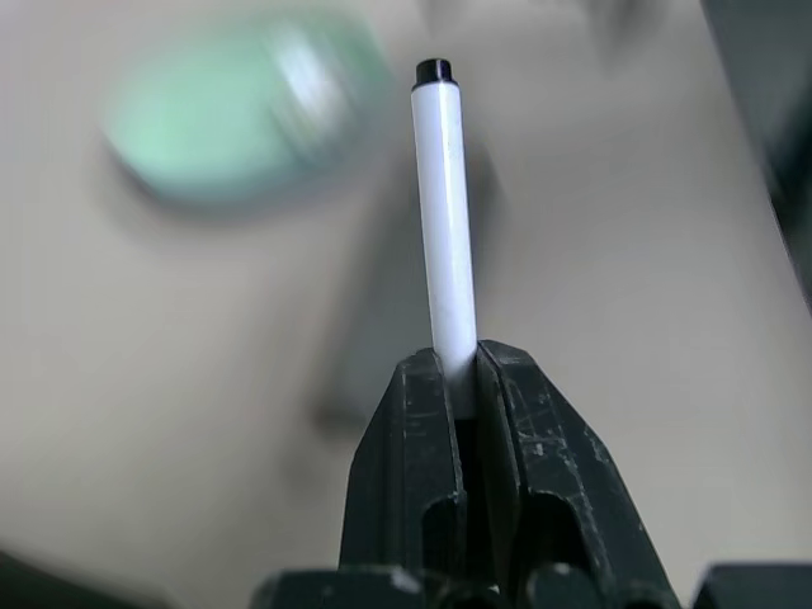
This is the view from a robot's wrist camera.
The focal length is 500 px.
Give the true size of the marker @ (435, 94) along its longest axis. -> I make the marker @ (435, 94) about 6.7 cm.
